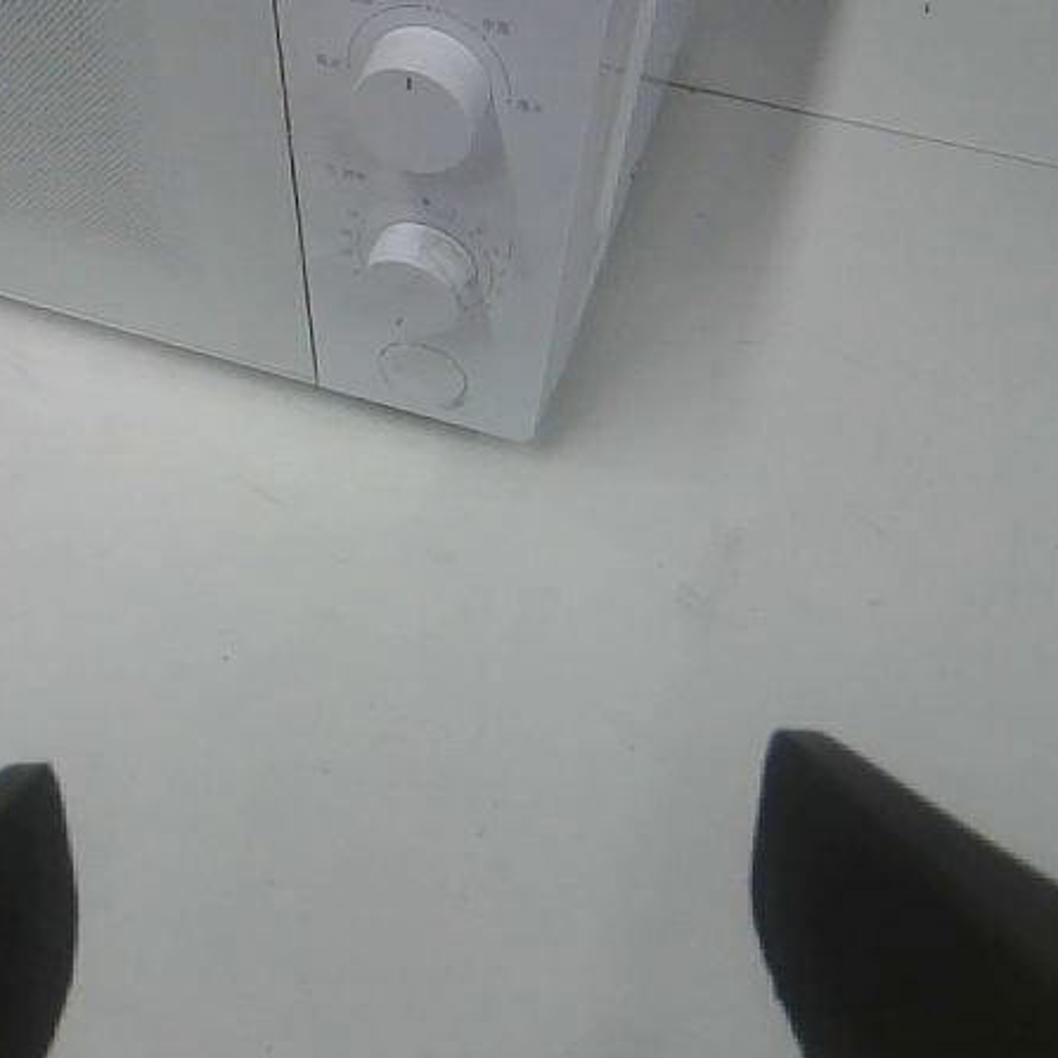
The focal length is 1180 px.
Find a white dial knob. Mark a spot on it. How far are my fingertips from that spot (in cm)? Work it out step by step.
Where the fingertips would meet: at (391, 831), depth ~ 12.0 cm
White dial knob: at (422, 100), depth ~ 33.0 cm
Ahead = object depth - fingertip depth = 33.0 - 12.0 = 21.0 cm
Right of the fingertips ~ 0.9 cm
Down from the fingertips ~ -14.9 cm
Total distance = sqrt(ahead**2 + right**2 + down**2) = sqrt(21.0**2 + 0.9**2 + (-14.9)**2) = 25.8 cm
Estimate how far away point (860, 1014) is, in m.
0.096
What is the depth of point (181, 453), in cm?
49.1
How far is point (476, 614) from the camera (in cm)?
46.0
